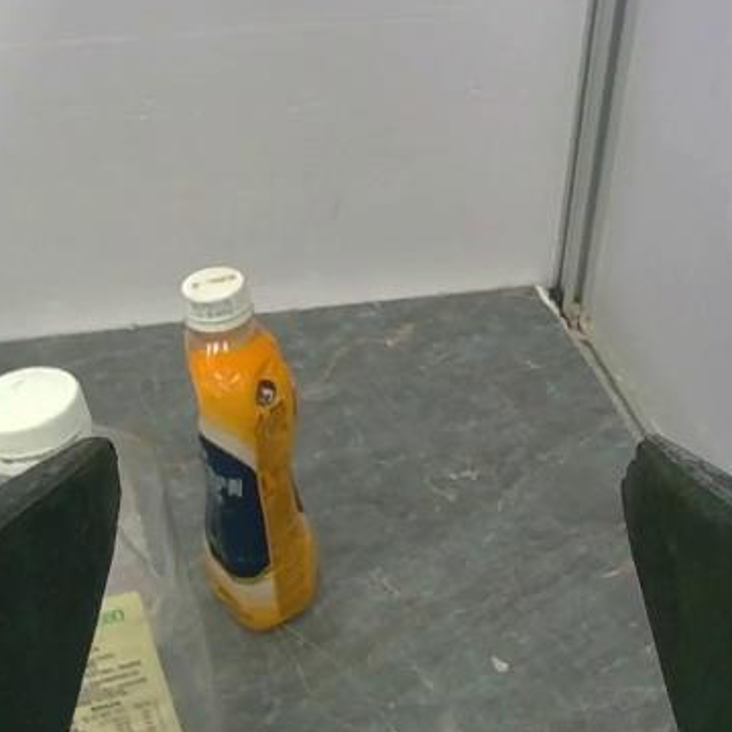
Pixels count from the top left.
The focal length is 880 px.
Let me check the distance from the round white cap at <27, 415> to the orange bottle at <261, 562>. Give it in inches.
7.6 in.
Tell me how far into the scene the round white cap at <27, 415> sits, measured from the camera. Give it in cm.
29.9 cm.
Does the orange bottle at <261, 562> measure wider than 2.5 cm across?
Yep.
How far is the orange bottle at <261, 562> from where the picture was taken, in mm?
461 mm.
